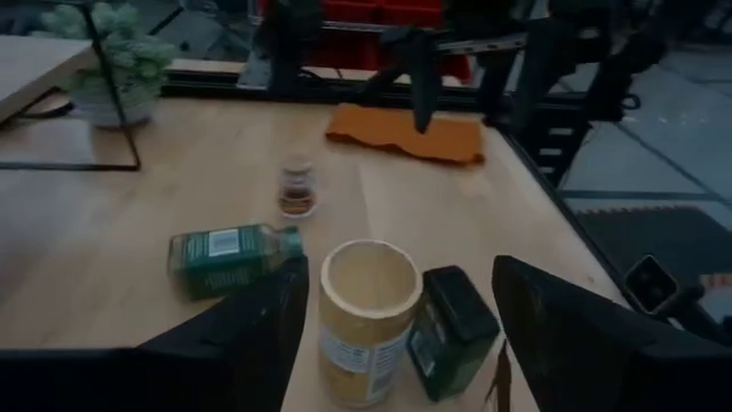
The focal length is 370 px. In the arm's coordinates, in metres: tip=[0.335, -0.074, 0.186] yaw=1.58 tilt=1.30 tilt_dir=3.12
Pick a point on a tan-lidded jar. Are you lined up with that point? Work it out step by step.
Tan-lidded jar: at (365, 311)
Where the gripper would land if lowered straight down: below the picture
Gap right in the picture: about -0.003 m
Gap up in the picture: about 0.046 m
Picture right, in the arm's axes = (cos(yaw), sin(yaw)) = (cos(1.58), sin(1.58)) = (-0.009, 1.000)
Picture up, in the arm's axes = (-sin(yaw), cos(yaw)) = (-1.000, -0.009)
Move = gap right * picture right + gap up * picture up = -0.003 * (-0.009, 1.000) + 0.046 * (-1.000, -0.009) = (-0.046, -0.003) m
Target = tip + move = (0.335, -0.074) + (-0.046, -0.003) = (0.289, -0.077) m
Distance to move = sqrt((-0.046)^2 + (-0.003)^2) = 0.046 m
Lined up (within 0.02 m)? 0.046 >= 0.02, so no
